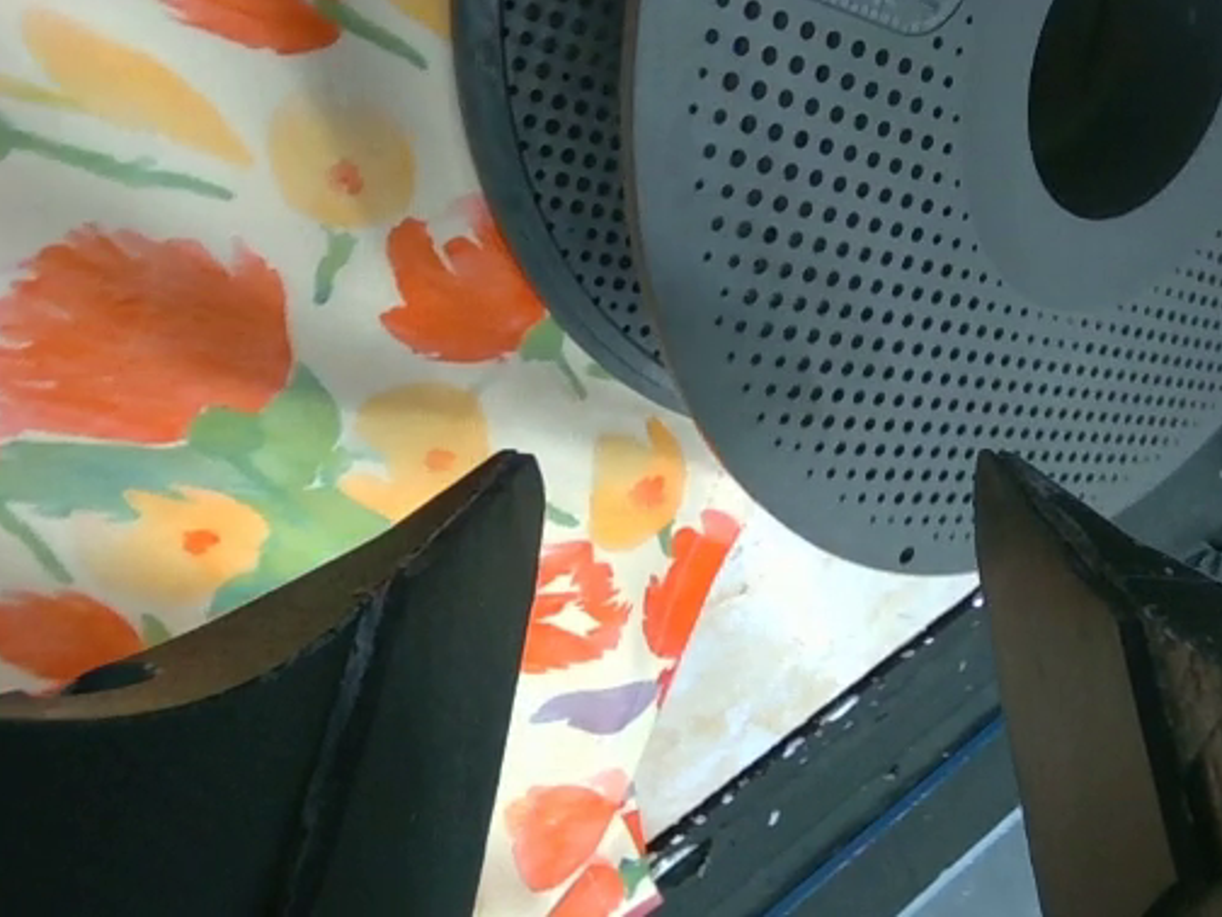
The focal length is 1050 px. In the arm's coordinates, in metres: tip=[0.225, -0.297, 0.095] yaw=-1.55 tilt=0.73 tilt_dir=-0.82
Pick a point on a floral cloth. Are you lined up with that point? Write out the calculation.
Floral cloth: pixel (136, 328)
Where the gripper would land if lowered vertically: (722, 444)
Gap right in the picture ≈ -0.070 m
Gap up in the picture ≈ 0.015 m
Picture right, in the arm's axes = (cos(yaw), sin(yaw)) = (cos(-1.55), sin(-1.55)) = (0.021, -1.000)
Picture up, in the arm's axes = (-sin(yaw), cos(yaw)) = (1.000, 0.021)
Move = gap right × picture right + gap up × picture up = -0.070 × (0.021, -1.000) + 0.015 × (1.000, 0.021) = (0.014, 0.070) m
Goal = tip + move = (0.225, -0.297) + (0.014, 0.070) = (0.239, -0.227) m
Length of the move = √(0.014² + 0.070²) = 0.071 m
Lined up (within 0.02 m)? 0.071 ≥ 0.02, so no
